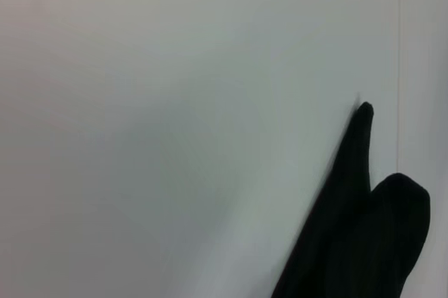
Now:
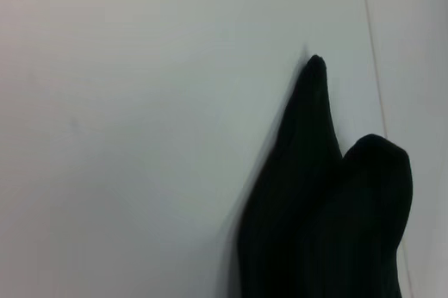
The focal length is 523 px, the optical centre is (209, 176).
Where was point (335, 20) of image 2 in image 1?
[378, 75]
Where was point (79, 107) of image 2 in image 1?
[242, 122]
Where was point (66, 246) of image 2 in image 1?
[223, 221]
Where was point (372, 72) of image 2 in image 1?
[395, 122]
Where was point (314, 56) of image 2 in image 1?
[365, 103]
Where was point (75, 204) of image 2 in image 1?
[230, 192]
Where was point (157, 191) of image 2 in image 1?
[267, 193]
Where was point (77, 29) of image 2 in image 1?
[249, 67]
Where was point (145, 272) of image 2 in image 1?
[254, 253]
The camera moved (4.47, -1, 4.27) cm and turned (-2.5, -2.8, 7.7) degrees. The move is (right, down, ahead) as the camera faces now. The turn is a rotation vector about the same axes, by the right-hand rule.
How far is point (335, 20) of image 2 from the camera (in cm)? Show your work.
Same point in image 1: (378, 75)
Lens distortion: small
Without the rotation = (378, 75) rotated by (2.5, 2.8, -7.7) degrees = (391, 25)
Disparity in x = 391 - 335 = 56 px
Pixels from centre = 391 - 209 = 182 px
Depth = (focal length × move right - pixels from centre × move ahead) / disparity = (523 × 4.47 - 182 × 4.27) / 56 = (2337.81 - 777.14) / 56 = 1560.67 / 56 = 27.9 cm
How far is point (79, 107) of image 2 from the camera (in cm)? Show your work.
Same point in image 1: (242, 122)
Lens distortion: small
Without the rotation = (242, 122) rotated by (2.5, 2.8, -7.7) degrees = (259, 93)
Disparity in x = 259 - 79 = 180 px
Pixels from centre = 259 - 209 = 50 px
Depth = (focal length × move right - pixels from centre × move ahead) / disparity = (523 × 4.47 - 50 × 4.27) / 180 = (2337.81 - 213.5) / 180 = 2124.31 / 180 = 11.8 cm
